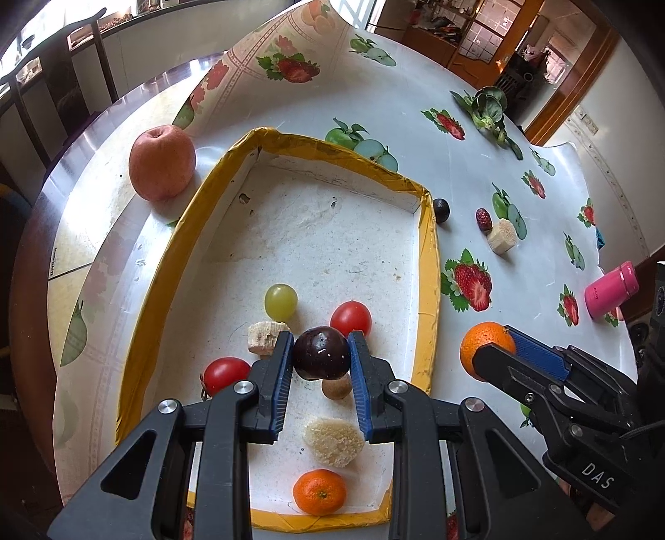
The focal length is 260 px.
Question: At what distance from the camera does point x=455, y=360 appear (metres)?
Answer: 0.205 m

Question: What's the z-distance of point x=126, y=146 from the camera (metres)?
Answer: 0.272 m

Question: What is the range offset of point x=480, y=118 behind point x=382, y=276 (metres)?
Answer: 0.141 m

